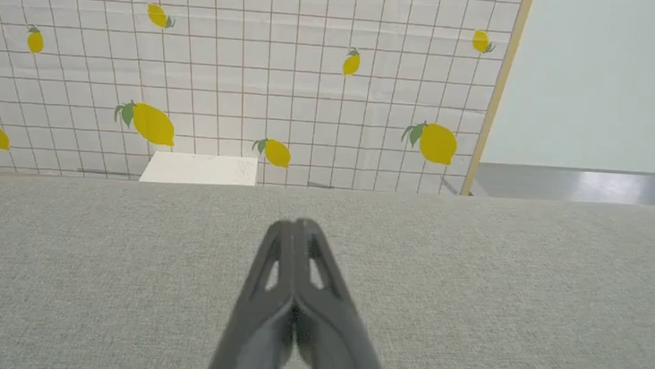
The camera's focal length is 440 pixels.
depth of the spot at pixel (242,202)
0.385 m.

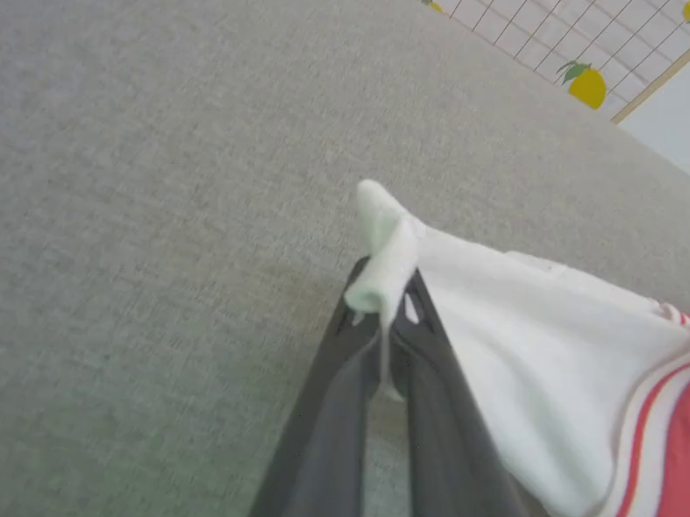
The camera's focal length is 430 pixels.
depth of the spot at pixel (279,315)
0.141 m.

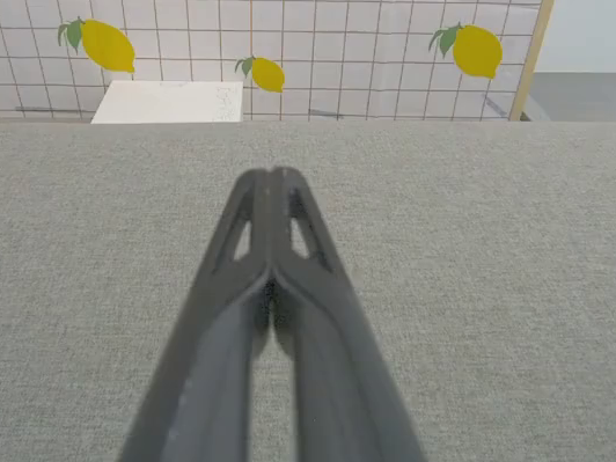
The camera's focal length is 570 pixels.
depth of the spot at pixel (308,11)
0.832 m.

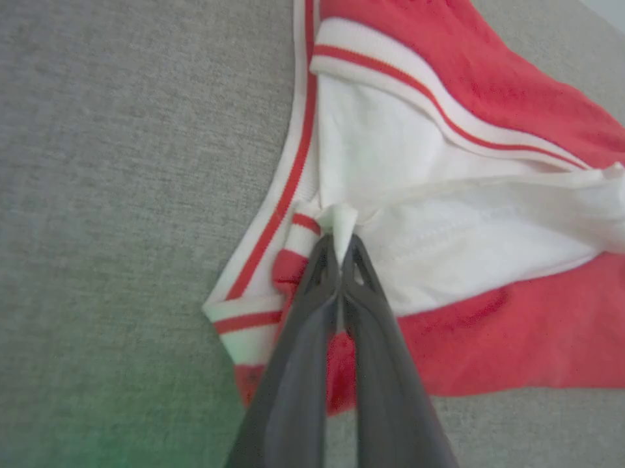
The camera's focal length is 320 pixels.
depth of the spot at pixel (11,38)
0.087 m.

